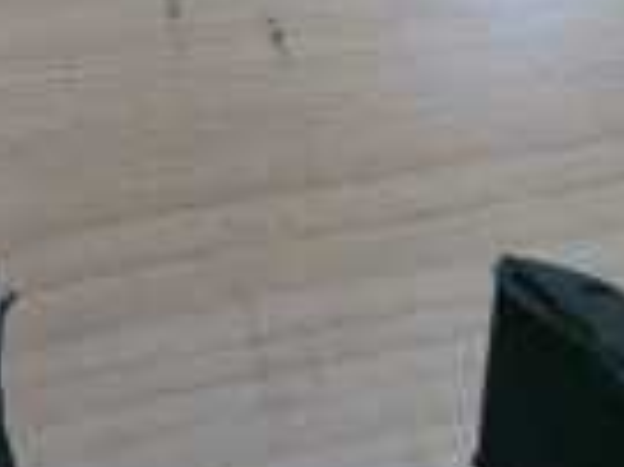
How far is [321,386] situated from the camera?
171 mm

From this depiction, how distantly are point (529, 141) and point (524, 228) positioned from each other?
0.022 metres

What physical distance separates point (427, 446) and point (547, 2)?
11.5 cm

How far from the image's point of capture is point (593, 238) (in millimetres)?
198

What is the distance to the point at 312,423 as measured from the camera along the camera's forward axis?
166 millimetres

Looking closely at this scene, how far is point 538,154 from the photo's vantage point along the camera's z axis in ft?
0.685

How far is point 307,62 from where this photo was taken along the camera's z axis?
216 millimetres

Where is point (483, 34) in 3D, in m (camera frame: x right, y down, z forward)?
(0.036, -0.043, 0.227)

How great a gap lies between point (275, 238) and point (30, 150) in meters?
0.051

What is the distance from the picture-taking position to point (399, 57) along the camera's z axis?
220 millimetres

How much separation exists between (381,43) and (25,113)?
7.7 centimetres

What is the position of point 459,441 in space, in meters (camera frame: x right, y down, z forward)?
(0.023, 0.034, 0.168)

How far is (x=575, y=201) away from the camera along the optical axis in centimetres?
20.3

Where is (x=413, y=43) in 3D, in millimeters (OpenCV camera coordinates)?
(21, -40, 223)

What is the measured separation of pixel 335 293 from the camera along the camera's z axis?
18.2 cm

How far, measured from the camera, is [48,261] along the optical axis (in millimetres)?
177

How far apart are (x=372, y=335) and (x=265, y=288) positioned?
0.80 inches
